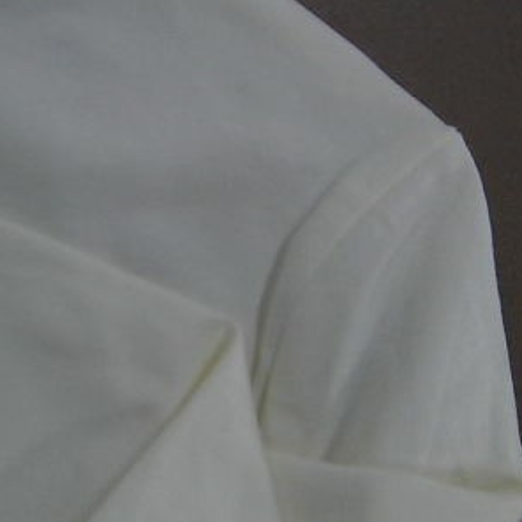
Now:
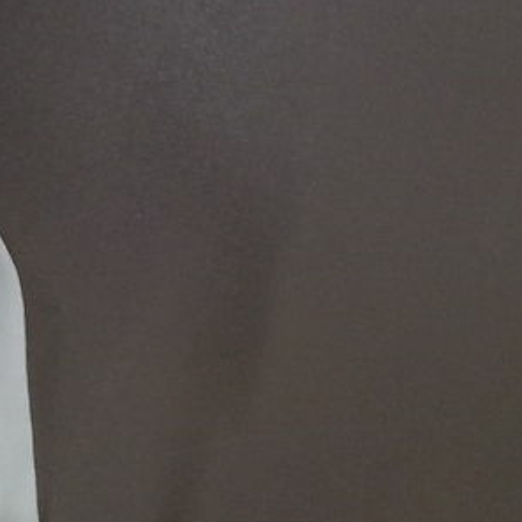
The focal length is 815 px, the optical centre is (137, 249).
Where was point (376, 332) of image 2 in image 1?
out of view
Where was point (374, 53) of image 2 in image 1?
out of view
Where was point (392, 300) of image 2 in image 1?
out of view
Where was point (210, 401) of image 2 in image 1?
out of view
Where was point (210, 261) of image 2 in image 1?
out of view
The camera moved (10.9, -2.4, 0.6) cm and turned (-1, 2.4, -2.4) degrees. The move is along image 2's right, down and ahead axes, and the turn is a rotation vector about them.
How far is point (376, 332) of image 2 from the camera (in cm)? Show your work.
Match in image 1: out of view, so can't triangulate
Depth by eye ≈ 23.4 cm
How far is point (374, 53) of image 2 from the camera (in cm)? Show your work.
Match in image 1: out of view, so can't triangulate
Depth by eye ≈ 24.0 cm
